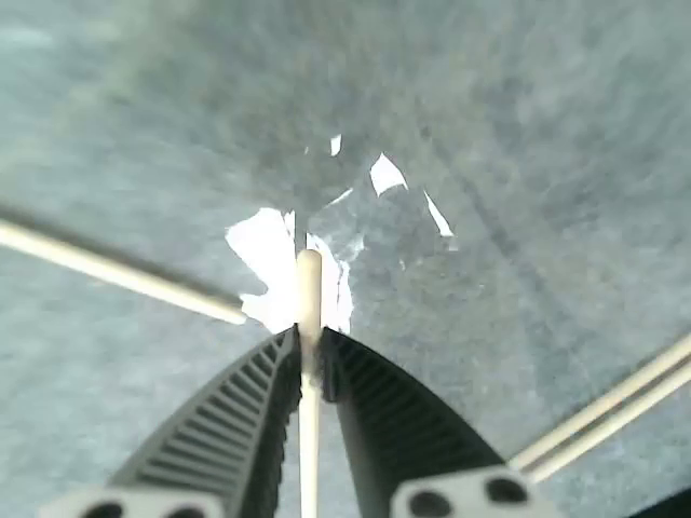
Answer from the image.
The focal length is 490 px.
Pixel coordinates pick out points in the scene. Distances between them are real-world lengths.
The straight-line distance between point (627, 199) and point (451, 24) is 0.080 meters.
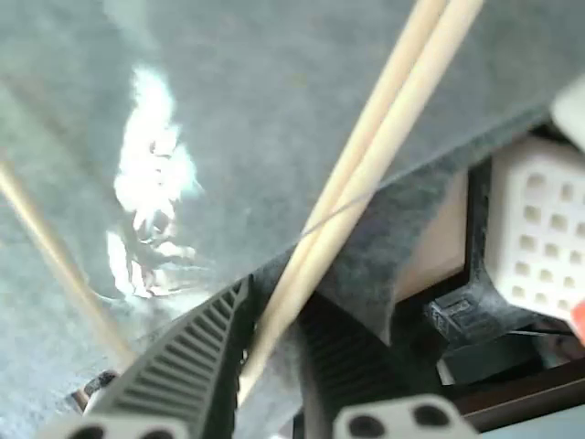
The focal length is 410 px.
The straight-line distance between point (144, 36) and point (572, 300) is 0.167 meters.
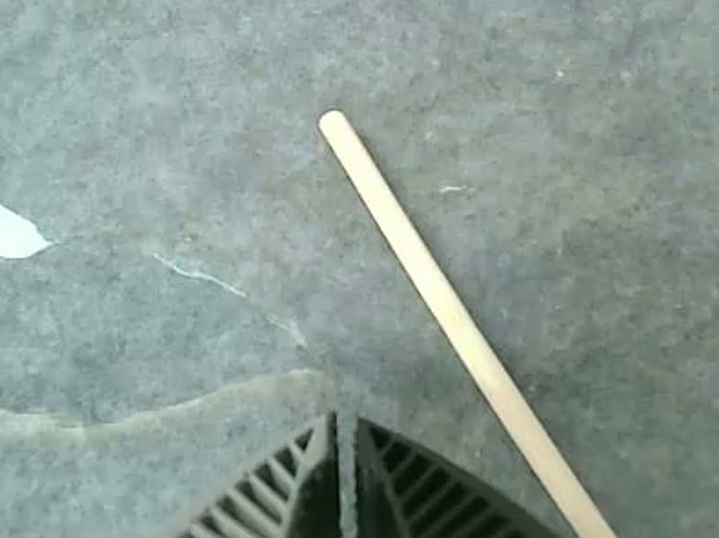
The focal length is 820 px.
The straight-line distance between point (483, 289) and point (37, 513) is 0.099 meters.
